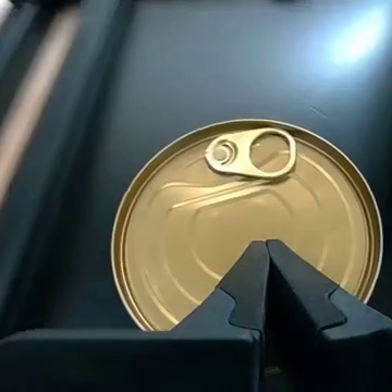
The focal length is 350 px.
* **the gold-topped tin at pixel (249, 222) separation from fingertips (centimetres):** 1.5
